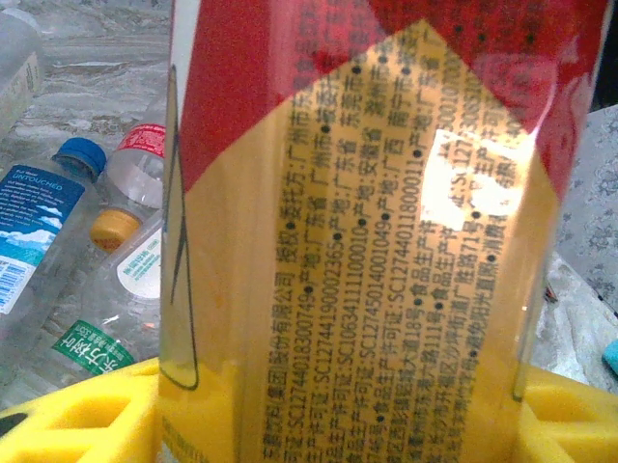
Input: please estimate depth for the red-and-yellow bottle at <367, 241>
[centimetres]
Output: Roughly 5.2 centimetres
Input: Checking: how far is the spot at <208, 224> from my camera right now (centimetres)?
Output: Roughly 5.3 centimetres
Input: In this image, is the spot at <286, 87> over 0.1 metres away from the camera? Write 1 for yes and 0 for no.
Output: 0
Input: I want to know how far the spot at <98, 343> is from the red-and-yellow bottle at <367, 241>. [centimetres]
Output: Roughly 19.9 centimetres
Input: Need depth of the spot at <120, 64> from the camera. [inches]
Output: Roughly 15.8 inches
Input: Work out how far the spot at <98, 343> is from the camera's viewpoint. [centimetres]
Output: Roughly 19.8 centimetres
